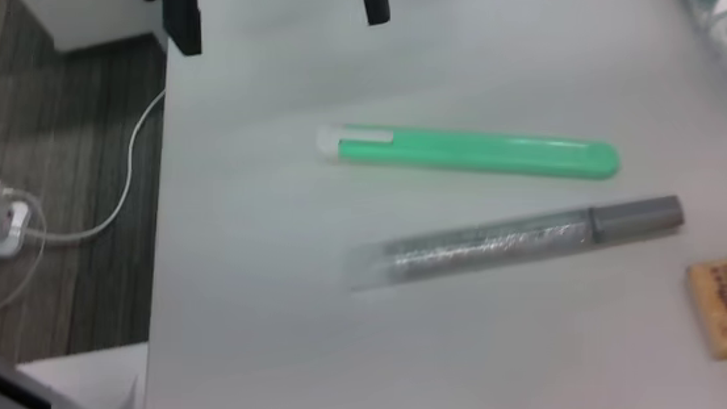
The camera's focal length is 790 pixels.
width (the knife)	0.017 metres
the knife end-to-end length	0.130 metres
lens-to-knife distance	0.340 metres
